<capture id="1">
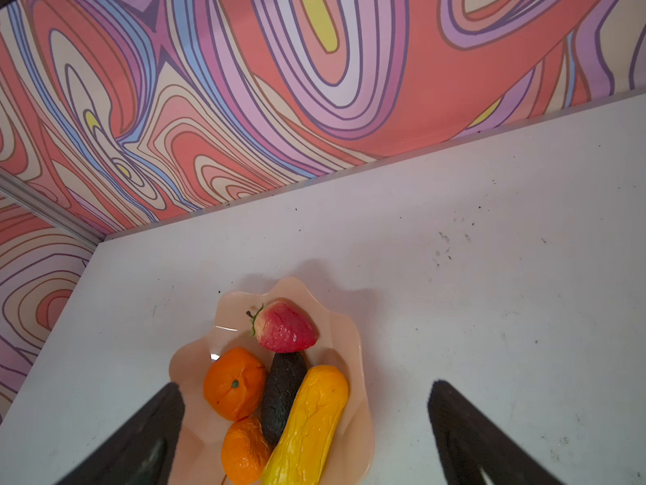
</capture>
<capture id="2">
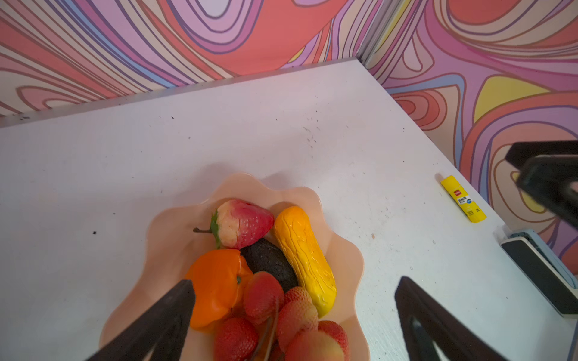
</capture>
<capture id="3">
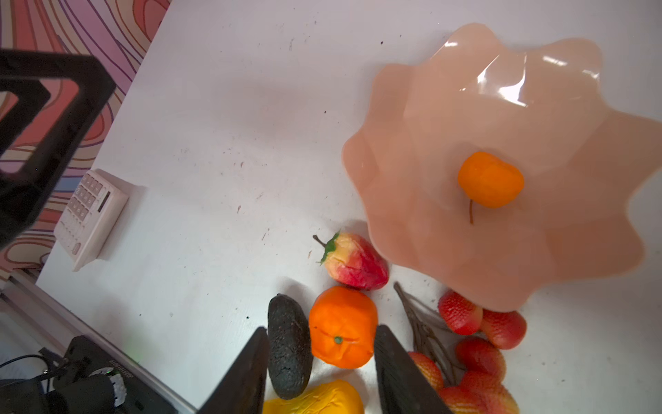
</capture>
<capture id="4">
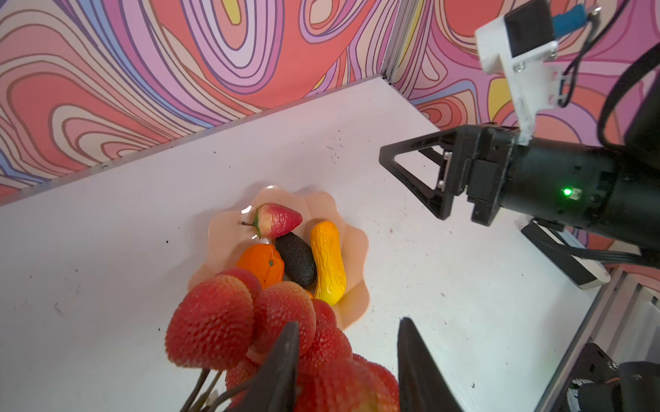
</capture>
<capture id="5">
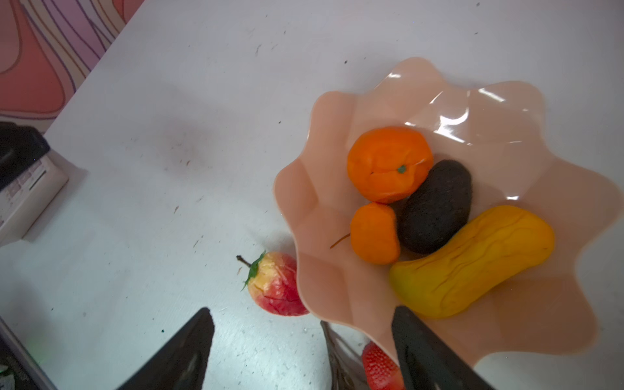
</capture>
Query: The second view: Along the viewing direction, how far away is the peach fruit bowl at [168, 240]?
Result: 21.7cm
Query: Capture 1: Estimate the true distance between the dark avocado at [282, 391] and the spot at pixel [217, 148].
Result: 41.8cm
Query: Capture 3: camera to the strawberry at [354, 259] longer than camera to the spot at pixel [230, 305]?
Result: no
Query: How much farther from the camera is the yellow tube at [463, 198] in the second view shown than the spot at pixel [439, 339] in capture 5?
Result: 34.4cm
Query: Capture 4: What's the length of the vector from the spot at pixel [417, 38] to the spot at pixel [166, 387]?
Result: 87.0cm
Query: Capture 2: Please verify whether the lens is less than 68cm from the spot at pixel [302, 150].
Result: yes
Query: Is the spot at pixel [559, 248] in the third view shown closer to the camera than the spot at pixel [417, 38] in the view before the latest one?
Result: yes
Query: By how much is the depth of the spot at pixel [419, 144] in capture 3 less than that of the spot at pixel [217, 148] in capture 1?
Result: 22.4cm
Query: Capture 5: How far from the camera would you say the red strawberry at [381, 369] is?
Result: 17.6cm
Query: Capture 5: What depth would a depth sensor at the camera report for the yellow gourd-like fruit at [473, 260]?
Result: 16.2cm
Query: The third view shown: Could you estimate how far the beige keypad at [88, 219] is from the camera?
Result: 36.8cm
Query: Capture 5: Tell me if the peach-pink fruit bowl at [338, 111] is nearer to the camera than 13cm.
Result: no
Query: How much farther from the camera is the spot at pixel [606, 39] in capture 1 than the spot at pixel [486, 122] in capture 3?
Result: 10.9cm
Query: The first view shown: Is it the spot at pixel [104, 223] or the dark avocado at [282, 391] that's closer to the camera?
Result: the dark avocado at [282, 391]
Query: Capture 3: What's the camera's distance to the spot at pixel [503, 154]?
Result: 25.6cm
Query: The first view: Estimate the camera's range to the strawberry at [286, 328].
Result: 29.9cm
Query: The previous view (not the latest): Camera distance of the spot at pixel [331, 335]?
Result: 9.4cm
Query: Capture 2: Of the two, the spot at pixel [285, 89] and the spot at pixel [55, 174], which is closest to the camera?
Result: the spot at pixel [55, 174]
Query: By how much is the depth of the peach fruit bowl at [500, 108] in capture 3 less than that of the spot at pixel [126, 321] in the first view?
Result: 23.7cm
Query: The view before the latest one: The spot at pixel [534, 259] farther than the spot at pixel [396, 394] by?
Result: 42.7cm
